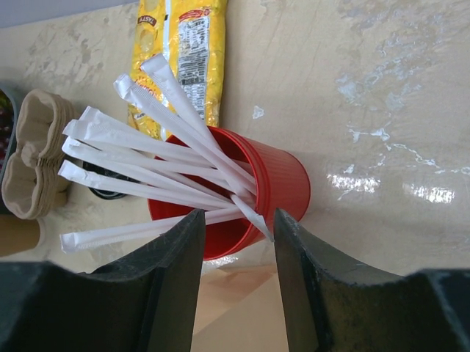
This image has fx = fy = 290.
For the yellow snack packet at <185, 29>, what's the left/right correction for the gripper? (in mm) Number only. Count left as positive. 74
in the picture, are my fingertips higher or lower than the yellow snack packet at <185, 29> lower
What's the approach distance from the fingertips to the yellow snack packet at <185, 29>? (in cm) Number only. 32
